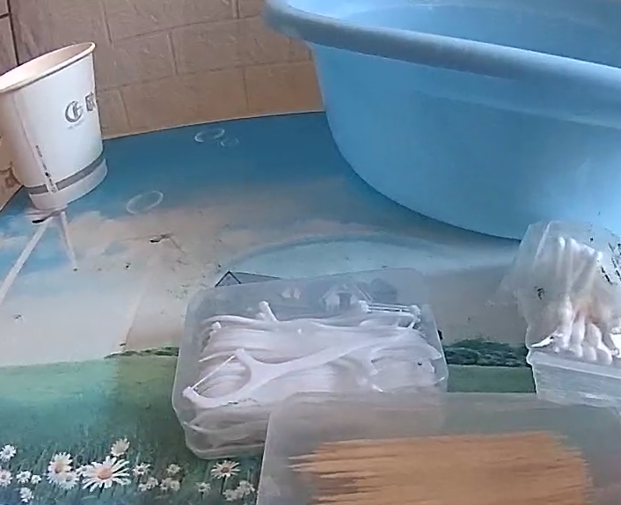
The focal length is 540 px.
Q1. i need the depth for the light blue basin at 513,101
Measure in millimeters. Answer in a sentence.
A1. Seen from the camera, the light blue basin at 513,101 lies at a depth of 161 millimeters.

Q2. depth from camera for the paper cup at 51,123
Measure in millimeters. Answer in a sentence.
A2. Seen from the camera, the paper cup at 51,123 lies at a depth of 276 millimeters.

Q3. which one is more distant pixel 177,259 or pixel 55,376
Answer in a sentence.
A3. Between pixel 177,259 and pixel 55,376, the greater distance from the camera belongs to pixel 177,259.

